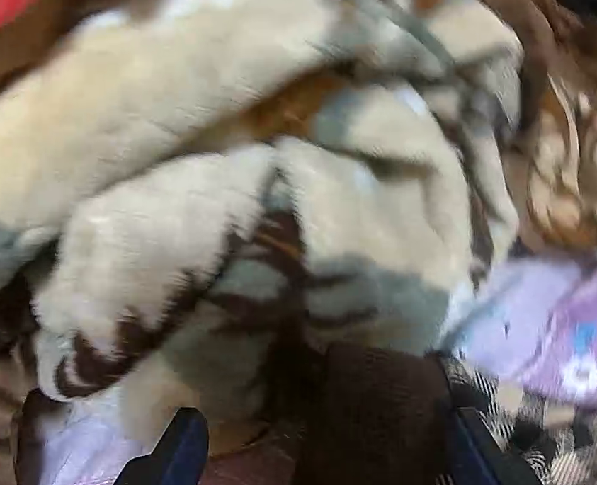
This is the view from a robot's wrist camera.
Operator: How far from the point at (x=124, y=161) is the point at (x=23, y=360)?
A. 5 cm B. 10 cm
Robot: B. 10 cm
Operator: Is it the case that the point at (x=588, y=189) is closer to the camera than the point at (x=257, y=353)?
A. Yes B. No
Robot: B. No
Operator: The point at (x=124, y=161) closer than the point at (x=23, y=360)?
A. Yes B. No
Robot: A. Yes
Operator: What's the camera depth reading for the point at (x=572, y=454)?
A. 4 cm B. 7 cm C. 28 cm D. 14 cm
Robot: D. 14 cm
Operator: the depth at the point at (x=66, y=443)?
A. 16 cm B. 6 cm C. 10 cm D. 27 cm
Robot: A. 16 cm
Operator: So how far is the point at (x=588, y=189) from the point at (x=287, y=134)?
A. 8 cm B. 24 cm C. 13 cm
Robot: B. 24 cm
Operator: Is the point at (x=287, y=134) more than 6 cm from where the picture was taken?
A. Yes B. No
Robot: A. Yes
